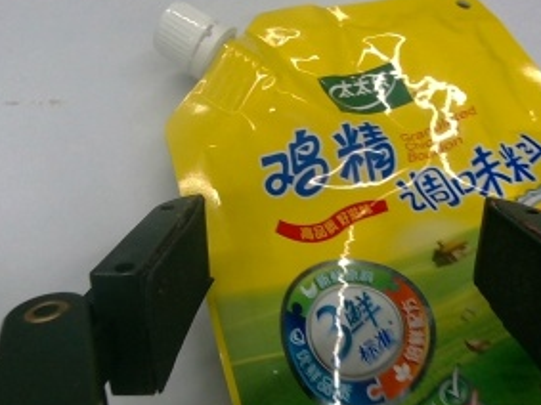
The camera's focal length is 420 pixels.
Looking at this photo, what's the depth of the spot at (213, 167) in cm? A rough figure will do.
Relative to the camera, the spot at (213, 167) sits at a depth of 13 cm.

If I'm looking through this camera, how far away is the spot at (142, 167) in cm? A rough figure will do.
The spot at (142, 167) has a depth from the camera of 14 cm.

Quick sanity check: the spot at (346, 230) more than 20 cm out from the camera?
no

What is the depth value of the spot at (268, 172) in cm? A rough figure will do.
The distance from the camera to the spot at (268, 172) is 13 cm.

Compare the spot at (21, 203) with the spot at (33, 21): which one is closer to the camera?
Of the spot at (21, 203) and the spot at (33, 21), the one in front from the camera's view is the spot at (21, 203).

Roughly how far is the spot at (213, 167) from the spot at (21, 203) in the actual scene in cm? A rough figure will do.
Between the spot at (213, 167) and the spot at (21, 203), the distance is 6 cm.

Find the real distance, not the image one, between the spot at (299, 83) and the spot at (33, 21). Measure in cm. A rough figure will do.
The actual distance between the spot at (299, 83) and the spot at (33, 21) is close to 11 cm.

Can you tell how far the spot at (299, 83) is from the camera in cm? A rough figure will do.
Judging by eye, the spot at (299, 83) is 15 cm from the camera.

